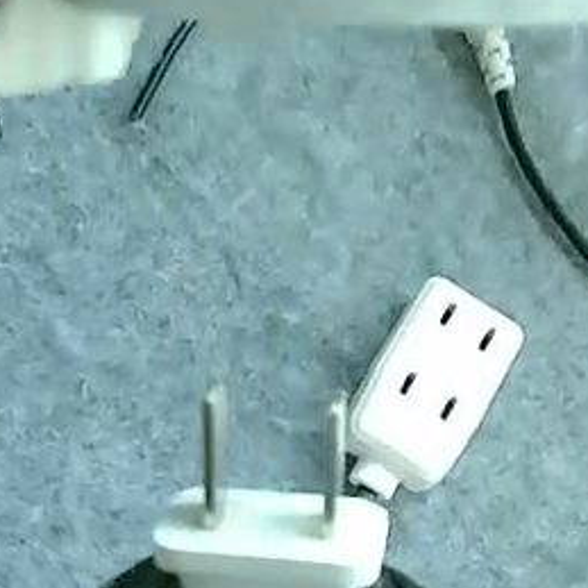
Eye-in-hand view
Question: How much length does the white outlet socket have (inches)? A rough figure will do.
Answer: around 2 inches

Question: Depth reading at the white outlet socket (inches)? A rough figure will do.
Answer: It's about 10 inches away.

